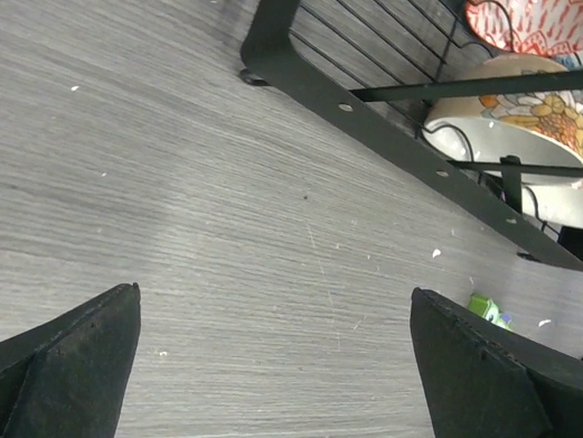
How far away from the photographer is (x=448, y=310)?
114mm

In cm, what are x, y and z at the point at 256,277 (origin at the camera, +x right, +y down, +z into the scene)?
(-2.3, 3.9, 32.2)

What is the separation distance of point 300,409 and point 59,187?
0.235 m

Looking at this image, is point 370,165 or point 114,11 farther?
point 370,165

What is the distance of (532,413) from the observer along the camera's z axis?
0.076 m

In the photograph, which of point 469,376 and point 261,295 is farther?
point 261,295

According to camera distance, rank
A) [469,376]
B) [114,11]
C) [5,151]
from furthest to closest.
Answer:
[114,11], [5,151], [469,376]

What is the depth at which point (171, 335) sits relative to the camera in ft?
0.958

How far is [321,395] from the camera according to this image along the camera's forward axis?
1.222 feet

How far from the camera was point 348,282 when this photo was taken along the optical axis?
0.372m

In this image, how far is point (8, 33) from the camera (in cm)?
22.4

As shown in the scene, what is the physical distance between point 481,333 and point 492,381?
0.035 feet

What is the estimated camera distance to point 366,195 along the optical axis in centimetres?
37.0

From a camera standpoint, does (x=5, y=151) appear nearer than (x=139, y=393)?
Yes

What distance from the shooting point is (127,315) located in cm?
13.2

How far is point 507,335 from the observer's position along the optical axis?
9.8 cm

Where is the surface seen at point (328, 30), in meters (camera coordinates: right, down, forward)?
(0.025, -0.126, 0.329)

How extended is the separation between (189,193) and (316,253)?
0.354 ft

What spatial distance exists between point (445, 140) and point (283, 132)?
0.421 ft

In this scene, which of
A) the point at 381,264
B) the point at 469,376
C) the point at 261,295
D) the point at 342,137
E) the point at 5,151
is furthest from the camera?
the point at 381,264

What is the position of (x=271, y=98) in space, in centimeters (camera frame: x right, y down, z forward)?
(-1.3, -7.7, 31.0)

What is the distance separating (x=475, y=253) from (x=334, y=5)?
0.872 ft

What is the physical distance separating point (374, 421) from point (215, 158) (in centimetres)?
27.0
